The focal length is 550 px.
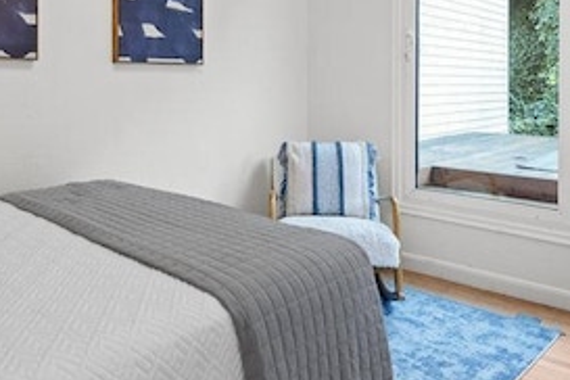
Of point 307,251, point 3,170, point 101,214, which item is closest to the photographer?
point 307,251

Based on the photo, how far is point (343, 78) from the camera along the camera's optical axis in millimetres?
3843

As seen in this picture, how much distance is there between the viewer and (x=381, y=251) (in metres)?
3.09

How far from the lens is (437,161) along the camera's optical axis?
376 centimetres

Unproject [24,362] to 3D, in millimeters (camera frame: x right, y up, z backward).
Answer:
(-480, -309, -999)

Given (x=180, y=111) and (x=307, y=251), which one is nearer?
(x=307, y=251)

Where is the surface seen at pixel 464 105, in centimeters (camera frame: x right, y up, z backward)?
(109, 56, -366)

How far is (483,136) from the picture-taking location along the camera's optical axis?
11.8ft

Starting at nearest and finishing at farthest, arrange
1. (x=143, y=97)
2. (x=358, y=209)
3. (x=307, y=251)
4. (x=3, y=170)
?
(x=307, y=251) → (x=3, y=170) → (x=143, y=97) → (x=358, y=209)

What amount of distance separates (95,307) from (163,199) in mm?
973

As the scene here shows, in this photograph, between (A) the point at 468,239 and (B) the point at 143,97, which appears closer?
(B) the point at 143,97

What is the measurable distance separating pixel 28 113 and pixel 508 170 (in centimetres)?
273

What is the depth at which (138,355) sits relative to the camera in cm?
110

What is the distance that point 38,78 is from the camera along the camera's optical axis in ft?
7.79

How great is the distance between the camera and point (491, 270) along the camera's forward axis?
3541mm

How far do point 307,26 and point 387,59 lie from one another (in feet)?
2.18

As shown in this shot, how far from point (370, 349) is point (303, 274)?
1.06 feet

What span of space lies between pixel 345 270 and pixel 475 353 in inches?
54.3

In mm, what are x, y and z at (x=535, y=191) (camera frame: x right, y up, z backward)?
(1360, 36, -3433)

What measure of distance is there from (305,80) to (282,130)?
1.44ft

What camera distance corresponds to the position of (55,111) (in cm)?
247

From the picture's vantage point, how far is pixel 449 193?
3.68m
